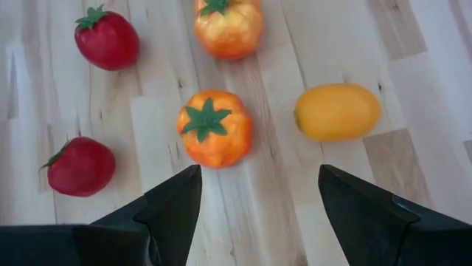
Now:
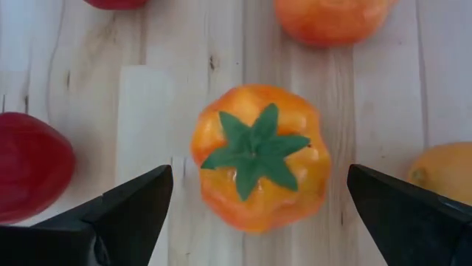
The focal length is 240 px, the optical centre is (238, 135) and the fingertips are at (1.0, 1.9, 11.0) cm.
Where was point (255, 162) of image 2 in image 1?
[205, 126]
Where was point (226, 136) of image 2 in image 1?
[190, 117]
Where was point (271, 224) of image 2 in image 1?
[222, 156]
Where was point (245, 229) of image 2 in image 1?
[210, 163]
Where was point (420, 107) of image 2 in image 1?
[300, 77]
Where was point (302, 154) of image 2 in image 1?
[229, 117]
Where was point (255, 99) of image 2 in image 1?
[201, 97]
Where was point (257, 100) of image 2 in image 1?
[202, 97]
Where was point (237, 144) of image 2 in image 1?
[196, 120]
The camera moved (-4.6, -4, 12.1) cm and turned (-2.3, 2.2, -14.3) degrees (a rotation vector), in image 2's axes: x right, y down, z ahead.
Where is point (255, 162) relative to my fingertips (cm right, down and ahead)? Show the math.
Same point in image 1: (205, 126)
Lens distortion: small
Without the rotation = (205, 126) rotated by (2.3, -2.2, 14.3) degrees = (200, 107)
Shift in x = 200 − 255 = -55 px
Pixels from centre = 200 − 238 = -38 px
Depth = (focal length × move right − pixels from centre × move ahead) / shift = (240 × (-4.6) − (-38) × 12.1) / (-55) = (-1104 − (-459.8)) / (-55) = -644.2 / (-55) = 11.7 cm
Right of the camera = (x − centre x) × depth / focal length = (255 − 238) × 11.7 / 240 = 0.8 cm
Down from the camera = (y − centre y) × depth / focal length = (162 − 135) × 11.7 / 240 = 1.3 cm
Offset = (right, down, depth) − fingertips = (0.8, 1.3, 11.7) − (1.0, 1.9, 11.0) = (-0.2, -0.6, 0.7) cm
Would closing now pinch that exact spot? maybe
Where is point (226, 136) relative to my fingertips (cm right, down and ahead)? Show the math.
Same point in image 1: (190, 117)
Lens distortion: small
Without the rotation = (190, 117) rotated by (2.3, -2.2, 14.3) degrees = (187, 95)
Shift in y = 95 − 136 = -41 px
Pixels from centre = 95 − 135 = -40 px
Depth = (focal length × move down − pixels from centre × move ahead) / shift = (240 × (-4) − (-40) × 12.1) / (-41) = (-960 − (-484)) / (-41) = -476 / (-41) = 11.6 cm
Right of the camera = (x − centre x) × depth / focal length = (226 − 238) × 11.6 / 240 = -0.6 cm
Down from the camera = (y − centre y) × depth / focal length = (136 − 135) × 11.6 / 240 = 0.0 cm
Offset = (right, down, depth) − fingertips = (-0.6, 0.0, 11.6) − (1.0, 1.9, 11.0) = (-1.6, -1.9, 0.6) cm
Would closing now pinch that exact spot? maybe
